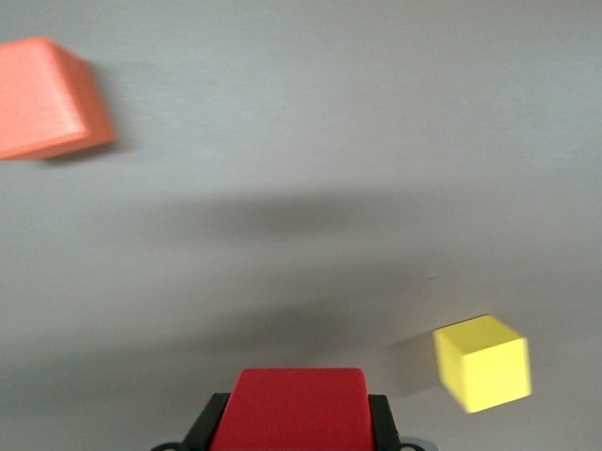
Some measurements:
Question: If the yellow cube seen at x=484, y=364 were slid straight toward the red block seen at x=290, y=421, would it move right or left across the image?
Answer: left

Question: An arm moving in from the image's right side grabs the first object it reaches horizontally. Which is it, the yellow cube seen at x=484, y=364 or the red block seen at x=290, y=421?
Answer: the yellow cube

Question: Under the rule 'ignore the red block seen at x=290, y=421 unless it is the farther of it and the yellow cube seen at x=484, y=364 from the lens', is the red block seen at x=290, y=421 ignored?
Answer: yes

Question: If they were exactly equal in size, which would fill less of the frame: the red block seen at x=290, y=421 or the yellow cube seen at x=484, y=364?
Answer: the yellow cube

